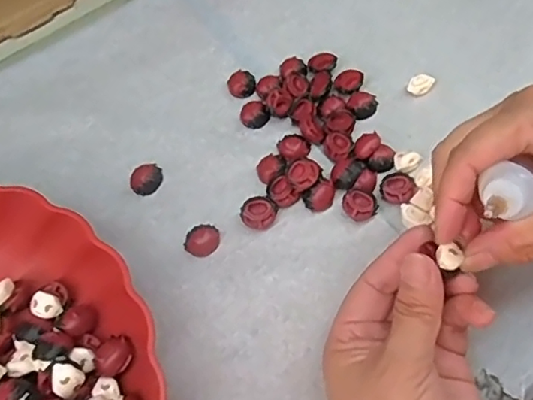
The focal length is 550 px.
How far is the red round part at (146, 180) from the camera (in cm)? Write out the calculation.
Edge pixels: (129, 180), (163, 180)
Real size ≈ 2.1 cm
Size in pixels = 163 - 129 = 34 px
Distance from the camera = focal length * real size / size in pixels = 550 * 2.1 / 34 = 34.0 cm
